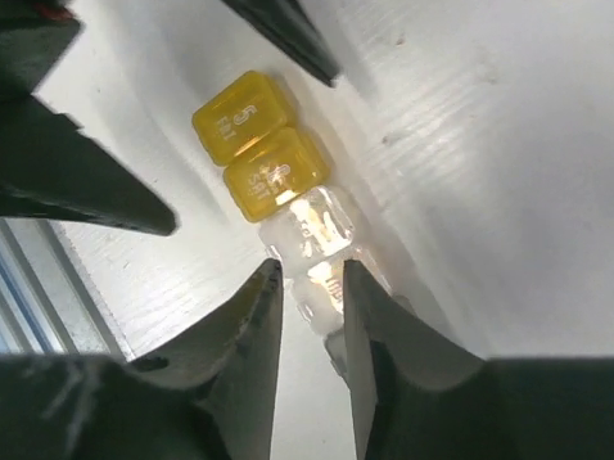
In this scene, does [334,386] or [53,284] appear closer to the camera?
[334,386]

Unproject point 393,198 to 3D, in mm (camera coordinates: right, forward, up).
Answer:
(39, 223, 14)

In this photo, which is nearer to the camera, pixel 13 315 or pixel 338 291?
pixel 338 291

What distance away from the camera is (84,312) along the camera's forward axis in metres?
0.30

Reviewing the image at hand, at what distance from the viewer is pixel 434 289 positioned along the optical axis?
0.22 m

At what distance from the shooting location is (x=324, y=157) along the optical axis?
23.2 centimetres

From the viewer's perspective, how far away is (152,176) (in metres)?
0.27

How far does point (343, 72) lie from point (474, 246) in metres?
0.10

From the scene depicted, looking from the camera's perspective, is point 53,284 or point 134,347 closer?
point 134,347

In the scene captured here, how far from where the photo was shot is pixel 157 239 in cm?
27.1

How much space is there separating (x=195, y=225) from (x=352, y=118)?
9.9cm

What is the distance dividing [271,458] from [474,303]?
0.442 feet

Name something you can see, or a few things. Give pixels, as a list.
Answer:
- clear cells [314,231]

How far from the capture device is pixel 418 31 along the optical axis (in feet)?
0.69

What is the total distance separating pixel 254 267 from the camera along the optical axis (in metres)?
0.25

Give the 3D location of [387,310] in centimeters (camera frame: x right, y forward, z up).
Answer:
(1.6, 10.3, -1.6)

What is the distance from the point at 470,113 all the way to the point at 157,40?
16.1cm

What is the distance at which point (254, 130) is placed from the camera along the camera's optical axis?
0.22 metres
